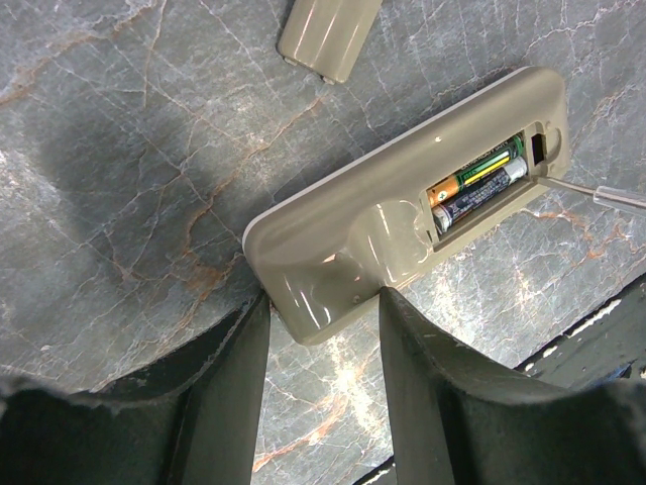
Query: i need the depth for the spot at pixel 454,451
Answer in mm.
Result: That's 60 mm.
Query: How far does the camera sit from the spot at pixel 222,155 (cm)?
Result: Close to 13.0 cm.
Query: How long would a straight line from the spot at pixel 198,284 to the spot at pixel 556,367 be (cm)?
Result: Estimated: 22.3 cm.
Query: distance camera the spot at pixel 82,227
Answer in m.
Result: Looks like 0.120 m.
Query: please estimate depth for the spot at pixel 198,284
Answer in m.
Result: It's roughly 0.140 m from the lens.
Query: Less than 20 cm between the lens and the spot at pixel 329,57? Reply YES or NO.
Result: YES.
